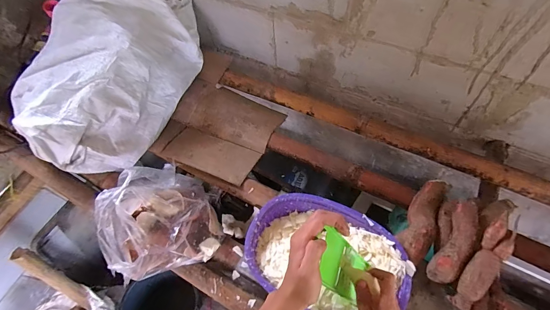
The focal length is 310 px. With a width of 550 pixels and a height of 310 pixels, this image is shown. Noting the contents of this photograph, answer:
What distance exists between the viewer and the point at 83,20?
0.844m

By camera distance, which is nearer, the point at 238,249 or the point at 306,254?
the point at 306,254

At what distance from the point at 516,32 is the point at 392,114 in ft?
1.200

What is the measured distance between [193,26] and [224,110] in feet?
0.985

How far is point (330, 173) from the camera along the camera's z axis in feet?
2.524

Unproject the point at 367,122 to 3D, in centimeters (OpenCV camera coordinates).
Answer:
(25.3, -9.0, 83.6)

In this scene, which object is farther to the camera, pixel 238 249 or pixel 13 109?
pixel 13 109

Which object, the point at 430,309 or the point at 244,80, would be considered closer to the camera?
the point at 430,309

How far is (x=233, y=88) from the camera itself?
994 millimetres

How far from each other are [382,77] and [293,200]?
0.442 meters

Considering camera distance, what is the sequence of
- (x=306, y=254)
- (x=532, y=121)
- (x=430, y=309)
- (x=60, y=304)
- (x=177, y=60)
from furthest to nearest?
(x=60, y=304), (x=177, y=60), (x=532, y=121), (x=430, y=309), (x=306, y=254)

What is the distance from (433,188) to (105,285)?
1357mm

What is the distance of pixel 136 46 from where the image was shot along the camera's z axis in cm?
76.7

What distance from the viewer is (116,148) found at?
775mm

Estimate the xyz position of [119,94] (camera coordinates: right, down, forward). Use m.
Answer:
(-0.375, -0.147, 0.739)

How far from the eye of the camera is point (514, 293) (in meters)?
1.466

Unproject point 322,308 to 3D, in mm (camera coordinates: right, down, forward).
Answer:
(85, 271, 541)

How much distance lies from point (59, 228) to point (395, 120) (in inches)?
52.56

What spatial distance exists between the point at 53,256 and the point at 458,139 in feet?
5.141

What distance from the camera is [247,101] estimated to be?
95.4cm

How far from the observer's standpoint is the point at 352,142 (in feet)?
3.785

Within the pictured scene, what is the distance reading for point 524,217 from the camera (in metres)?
1.001

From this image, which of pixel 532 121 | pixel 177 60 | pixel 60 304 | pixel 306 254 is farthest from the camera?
pixel 60 304
